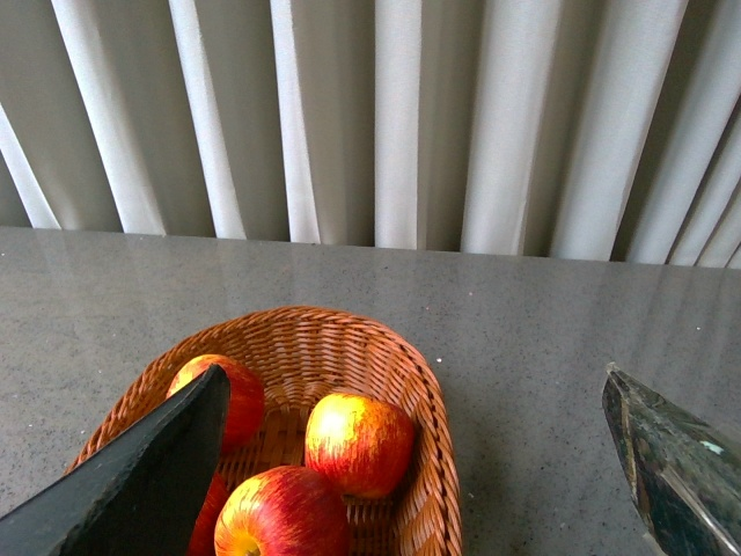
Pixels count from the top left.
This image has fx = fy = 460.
<question>Based on this wrist cam shot, is the apple at pixel (286, 512) left of where the TCP is now?</question>
<answer>yes</answer>
<question>How far does the hand need to go straight ahead to be even with the wicker basket at pixel (309, 352)?</question>
<answer>10.4 inches</answer>
<question>In the direction the gripper is pointing, how far off is the apple at pixel (286, 512)?</question>
<answer>2.8 inches</answer>
<question>Work out how far left or right the wicker basket at pixel (309, 352) is from the claw.</question>
<answer>2.5 inches to the left</answer>
<question>Before grasping, in my camera's picture, do I need to go up or down to point straight at the apple at pixel (286, 512)?</question>
<answer>down</answer>
